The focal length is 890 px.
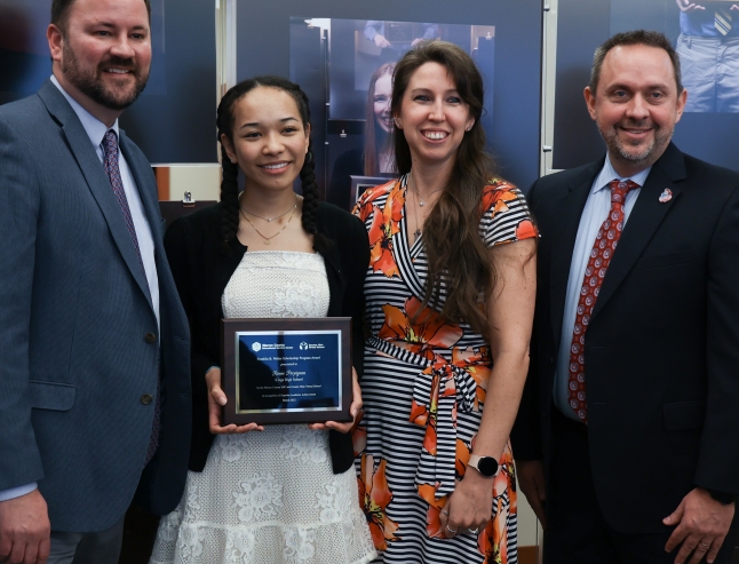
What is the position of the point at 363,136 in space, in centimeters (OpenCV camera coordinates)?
(-2, -47, 286)

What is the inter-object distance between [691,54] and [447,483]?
5.38 ft

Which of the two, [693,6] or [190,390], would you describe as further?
[693,6]

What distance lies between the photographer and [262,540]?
2.17m

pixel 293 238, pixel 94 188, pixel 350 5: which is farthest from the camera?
pixel 350 5

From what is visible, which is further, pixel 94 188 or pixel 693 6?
pixel 693 6

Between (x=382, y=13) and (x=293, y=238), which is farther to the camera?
(x=382, y=13)

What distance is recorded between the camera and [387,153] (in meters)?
2.88

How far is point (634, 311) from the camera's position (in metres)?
2.31

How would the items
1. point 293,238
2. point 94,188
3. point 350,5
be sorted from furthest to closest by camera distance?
1. point 350,5
2. point 293,238
3. point 94,188

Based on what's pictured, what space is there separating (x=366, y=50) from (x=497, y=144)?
0.53 m

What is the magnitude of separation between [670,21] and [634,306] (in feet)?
3.66

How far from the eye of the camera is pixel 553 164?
286 centimetres

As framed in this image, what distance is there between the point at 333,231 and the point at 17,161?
82cm

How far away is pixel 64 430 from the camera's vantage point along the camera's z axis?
190 cm

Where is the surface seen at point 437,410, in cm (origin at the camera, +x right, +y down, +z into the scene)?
(18, 33, 231)

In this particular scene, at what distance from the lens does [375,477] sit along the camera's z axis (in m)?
2.39

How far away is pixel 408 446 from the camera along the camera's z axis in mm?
2349

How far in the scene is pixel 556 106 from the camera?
113 inches

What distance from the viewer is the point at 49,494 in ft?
6.26

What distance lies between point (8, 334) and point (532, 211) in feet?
4.94

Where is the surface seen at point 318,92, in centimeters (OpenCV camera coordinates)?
(-16, -61, 282)

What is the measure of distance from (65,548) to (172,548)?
298mm
